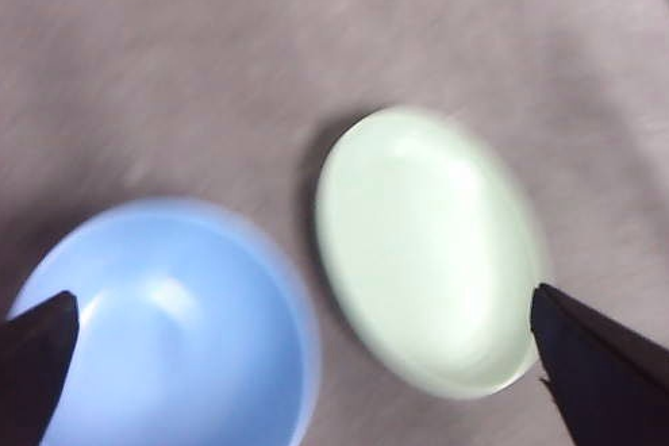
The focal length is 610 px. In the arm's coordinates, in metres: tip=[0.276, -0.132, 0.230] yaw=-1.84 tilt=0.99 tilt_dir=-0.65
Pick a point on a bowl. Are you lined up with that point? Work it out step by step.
Bowl: pixel (169, 339)
Spot straight below the gripper: (83, 425)
Gap right in the image ≈ 0.037 m
Gap up in the image ≈ 0.044 m
Image right, in the arm's axes = (cos(yaw), sin(yaw)) = (cos(-1.84), sin(-1.84)) = (-0.266, -0.964)
Image up, in the arm's axes = (-sin(yaw), cos(yaw)) = (0.964, -0.266)
Move = gap right * image right + gap up * image up = 0.037 * (-0.266, -0.964) + 0.044 * (0.964, -0.266) = (0.033, -0.047) m
Goal = tip + move = (0.276, -0.132) + (0.033, -0.047) = (0.309, -0.179) m
Distance to move = sqrt(0.033^2 + (-0.047)^2) = 0.057 m
Lined up (within 0.02 m)? 0.057 >= 0.02, so no
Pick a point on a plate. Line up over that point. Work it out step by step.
Plate: pixel (426, 245)
Spot straight below the gripper: (83, 425)
Gap right in the image ≈ 0.216 m
Gap up in the image ≈ 0.132 m
Image right, in the arm's axes = (cos(yaw), sin(yaw)) = (cos(-1.84), sin(-1.84)) = (-0.266, -0.964)
Image up, in the arm's axes = (-sin(yaw), cos(yaw)) = (0.964, -0.266)
Move = gap right * image right + gap up * image up = 0.216 * (-0.266, -0.964) + 0.132 * (0.964, -0.266) = (0.070, -0.243) m
Goal = tip + move = (0.276, -0.132) + (0.070, -0.243) = (0.346, -0.375) m
Distance to move = sqrt(0.070^2 + (-0.243)^2) = 0.253 m
Lined up before moving (within 0.02 m)? 0.253 >= 0.02, so no
